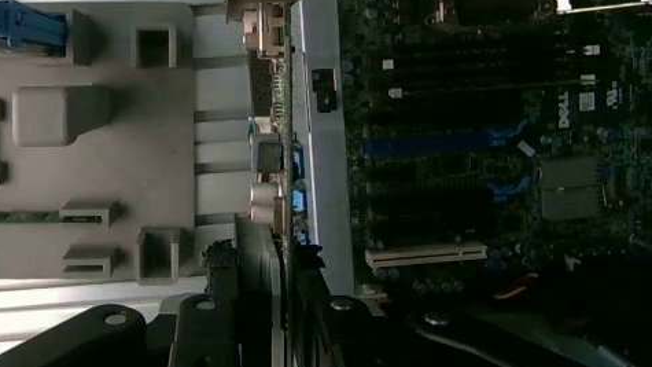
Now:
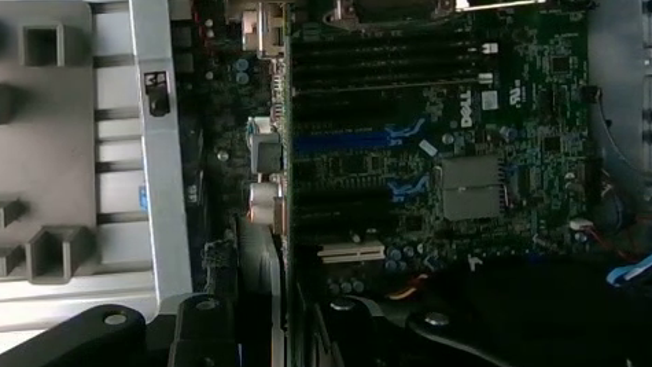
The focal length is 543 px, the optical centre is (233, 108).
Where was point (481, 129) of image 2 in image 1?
[578, 130]
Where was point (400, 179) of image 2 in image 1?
[498, 179]
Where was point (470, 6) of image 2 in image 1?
[572, 8]
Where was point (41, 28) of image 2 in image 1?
[153, 29]
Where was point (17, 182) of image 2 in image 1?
[114, 183]
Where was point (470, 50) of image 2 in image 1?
[568, 52]
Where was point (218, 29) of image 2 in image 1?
hidden
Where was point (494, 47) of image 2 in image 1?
[596, 49]
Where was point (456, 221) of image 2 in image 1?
[553, 222]
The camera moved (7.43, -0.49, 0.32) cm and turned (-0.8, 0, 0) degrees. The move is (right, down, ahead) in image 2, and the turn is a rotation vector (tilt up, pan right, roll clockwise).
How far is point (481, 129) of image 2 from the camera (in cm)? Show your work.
Same point in image 1: (578, 130)
Lens distortion: small
Without the rotation = (578, 130) rotated by (0.8, 0, 0) degrees = (578, 122)
Parallax in x = 578 - 481 = 97 px
Pixels from centre = 578 - 233 = 345 px
Depth = (focal length · move right - pixels from centre · move ahead) / parallax = (543 · 7.43 - 345 · 0.32) / 97 = (4034.49 - 110.4) / 97 = 3924.09 / 97 = 40.5 cm
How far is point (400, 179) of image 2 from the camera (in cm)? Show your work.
Same point in image 1: (498, 179)
Lens distortion: small
Without the rotation = (498, 179) rotated by (0.8, 0, 0) degrees = (498, 171)
Parallax in x = 498 - 400 = 98 px
Pixels from centre = 498 - 233 = 265 px
Depth = (focal length · move right - pixels from centre · move ahead) / parallax = (543 · 7.43 - 265 · 0.32) / 98 = (4034.49 - 84.8) / 98 = 3949.69 / 98 = 40.3 cm
